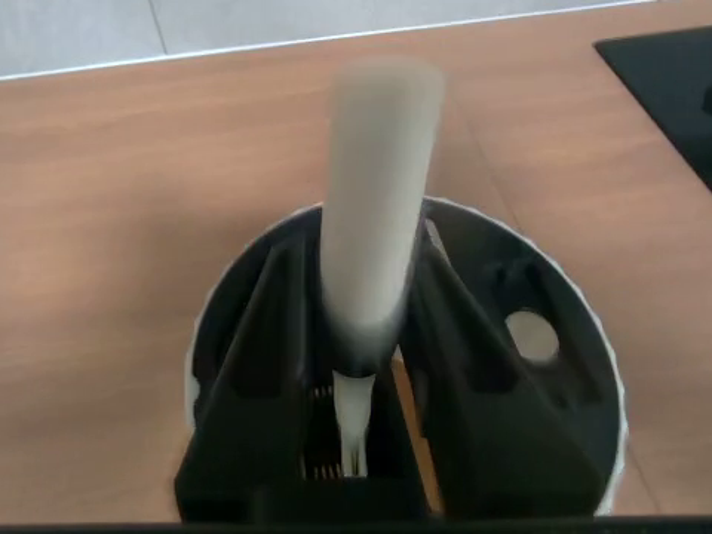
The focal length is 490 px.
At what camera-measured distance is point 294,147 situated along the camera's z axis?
1.605 feet

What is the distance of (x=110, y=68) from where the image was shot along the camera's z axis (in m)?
0.539

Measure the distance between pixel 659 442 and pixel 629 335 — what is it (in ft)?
0.281

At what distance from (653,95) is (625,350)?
341 millimetres

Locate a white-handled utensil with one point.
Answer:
(374, 177)

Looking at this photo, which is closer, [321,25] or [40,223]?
[40,223]

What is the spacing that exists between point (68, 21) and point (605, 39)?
64.9cm

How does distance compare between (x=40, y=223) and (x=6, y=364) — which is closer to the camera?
(x=6, y=364)

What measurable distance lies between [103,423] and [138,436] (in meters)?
0.029

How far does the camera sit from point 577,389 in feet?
0.564

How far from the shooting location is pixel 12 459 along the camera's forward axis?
310 mm

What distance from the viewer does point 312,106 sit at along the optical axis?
20.69 inches

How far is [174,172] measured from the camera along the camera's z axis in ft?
1.508

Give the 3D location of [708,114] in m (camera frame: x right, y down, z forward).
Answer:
(0.393, -0.170, 0.566)

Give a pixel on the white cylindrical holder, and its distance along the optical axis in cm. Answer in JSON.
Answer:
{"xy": [589, 349], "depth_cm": 17.5}

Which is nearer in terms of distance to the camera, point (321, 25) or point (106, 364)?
point (106, 364)

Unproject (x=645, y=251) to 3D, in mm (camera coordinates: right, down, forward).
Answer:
(265, -14, 460)

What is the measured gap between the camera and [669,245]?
1.530 ft

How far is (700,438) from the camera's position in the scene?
373 millimetres
